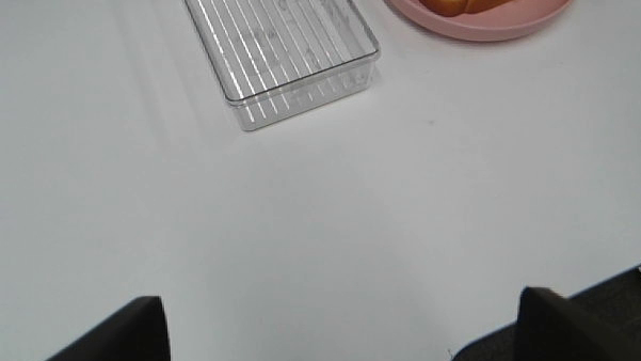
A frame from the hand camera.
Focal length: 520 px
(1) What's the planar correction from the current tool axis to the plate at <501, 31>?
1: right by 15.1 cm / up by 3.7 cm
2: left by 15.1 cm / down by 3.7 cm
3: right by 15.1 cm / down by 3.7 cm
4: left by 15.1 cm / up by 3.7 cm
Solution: 1: right by 15.1 cm / up by 3.7 cm
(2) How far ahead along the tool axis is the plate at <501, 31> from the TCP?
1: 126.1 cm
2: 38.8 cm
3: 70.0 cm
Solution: 2: 38.8 cm
